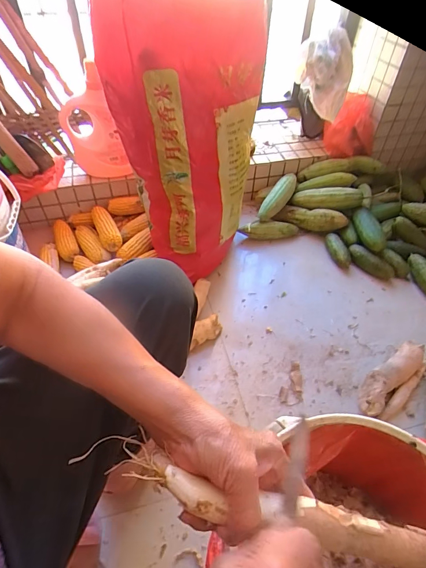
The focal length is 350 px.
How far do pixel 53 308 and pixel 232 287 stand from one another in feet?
2.258

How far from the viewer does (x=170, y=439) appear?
0.938 ft

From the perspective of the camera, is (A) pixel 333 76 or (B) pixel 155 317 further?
(A) pixel 333 76

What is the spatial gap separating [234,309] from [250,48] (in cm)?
56.9

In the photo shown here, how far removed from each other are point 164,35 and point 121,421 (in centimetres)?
54.3

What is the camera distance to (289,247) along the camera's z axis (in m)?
1.073

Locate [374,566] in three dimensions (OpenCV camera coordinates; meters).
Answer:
(0.183, 0.320, 0.392)

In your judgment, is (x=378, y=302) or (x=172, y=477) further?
(x=378, y=302)

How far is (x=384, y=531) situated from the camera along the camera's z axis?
0.277 meters

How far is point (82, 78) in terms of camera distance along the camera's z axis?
799 millimetres

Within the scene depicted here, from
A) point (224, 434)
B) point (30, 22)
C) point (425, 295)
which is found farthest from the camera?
point (425, 295)

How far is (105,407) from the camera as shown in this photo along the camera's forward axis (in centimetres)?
33.0

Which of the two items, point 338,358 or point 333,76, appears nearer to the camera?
point 338,358

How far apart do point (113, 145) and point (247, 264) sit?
0.497 m

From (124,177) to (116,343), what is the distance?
810 millimetres

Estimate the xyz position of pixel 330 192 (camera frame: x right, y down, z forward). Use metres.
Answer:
(0.374, -0.293, 1.106)

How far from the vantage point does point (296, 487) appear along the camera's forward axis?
0.926ft

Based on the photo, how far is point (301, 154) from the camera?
1.213 m

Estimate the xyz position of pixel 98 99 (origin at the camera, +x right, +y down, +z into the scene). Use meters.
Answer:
(-0.278, -0.446, 0.838)

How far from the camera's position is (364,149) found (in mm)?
1218

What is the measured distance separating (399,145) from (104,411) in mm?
1377

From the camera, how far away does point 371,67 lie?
120.7cm

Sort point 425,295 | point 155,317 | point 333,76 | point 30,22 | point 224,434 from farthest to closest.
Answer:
point 333,76 > point 425,295 > point 30,22 > point 155,317 > point 224,434
